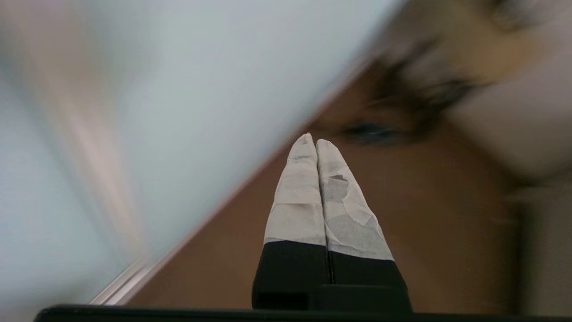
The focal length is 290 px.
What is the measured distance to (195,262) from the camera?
87.9 cm

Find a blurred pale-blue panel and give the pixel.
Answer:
(178, 89)

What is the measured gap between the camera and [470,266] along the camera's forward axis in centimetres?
124.6

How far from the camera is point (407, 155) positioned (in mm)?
1407

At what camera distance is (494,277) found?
126.1cm

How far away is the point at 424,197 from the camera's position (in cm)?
134.0

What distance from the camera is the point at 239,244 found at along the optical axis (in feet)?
3.192

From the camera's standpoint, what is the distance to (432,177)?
1425 mm

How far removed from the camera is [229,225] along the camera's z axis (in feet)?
3.252
